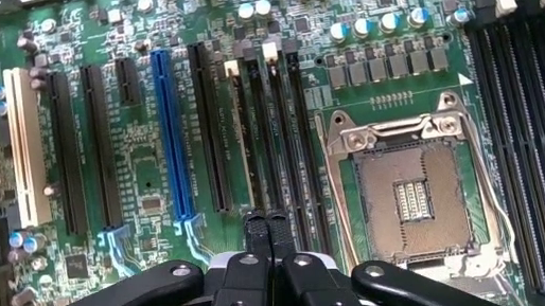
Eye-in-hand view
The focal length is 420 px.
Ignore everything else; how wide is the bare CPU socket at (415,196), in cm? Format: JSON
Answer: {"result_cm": 4.9}
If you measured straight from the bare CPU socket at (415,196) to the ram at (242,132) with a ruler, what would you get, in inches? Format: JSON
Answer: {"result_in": 3.7}
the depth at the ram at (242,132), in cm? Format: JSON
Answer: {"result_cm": 22.0}
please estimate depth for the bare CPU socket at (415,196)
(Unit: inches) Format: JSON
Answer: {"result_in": 8.2}
